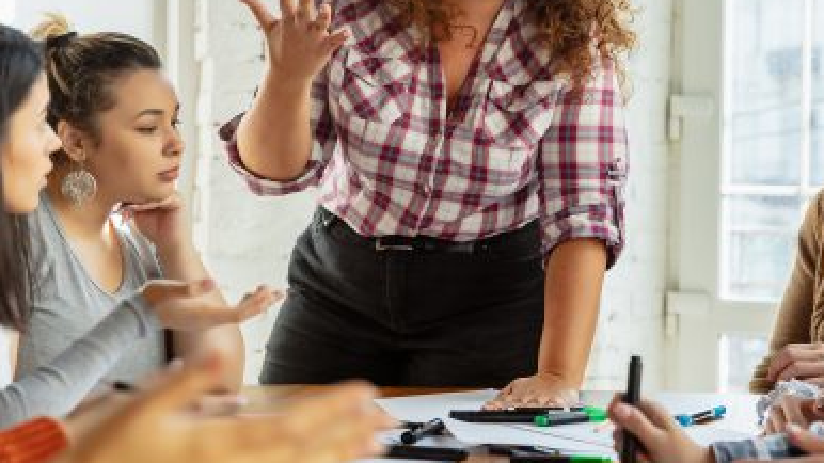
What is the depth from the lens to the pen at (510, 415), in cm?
212.3
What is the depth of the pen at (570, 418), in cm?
212.3
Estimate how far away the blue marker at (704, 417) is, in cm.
218.8
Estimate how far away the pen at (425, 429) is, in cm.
199.4
